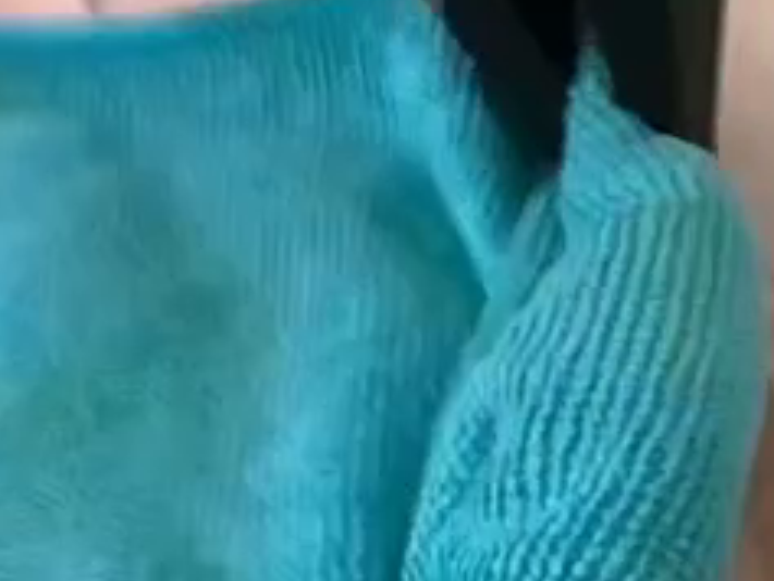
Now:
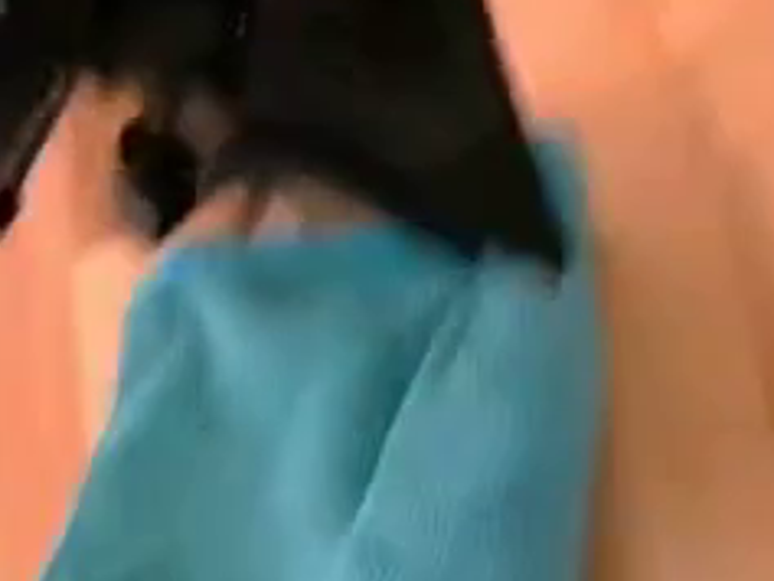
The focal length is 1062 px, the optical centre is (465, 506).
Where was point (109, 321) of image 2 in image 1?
out of view
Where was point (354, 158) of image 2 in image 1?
moved
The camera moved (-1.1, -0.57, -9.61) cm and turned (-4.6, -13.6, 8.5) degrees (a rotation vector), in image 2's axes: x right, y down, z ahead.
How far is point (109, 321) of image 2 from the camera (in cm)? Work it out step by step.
Match in image 1: out of view, so can't triangulate
Depth by eye ≈ 30.7 cm
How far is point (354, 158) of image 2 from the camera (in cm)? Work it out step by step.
Match in image 1: it moved, so can't triangulate
Depth by eye ≈ 20.6 cm
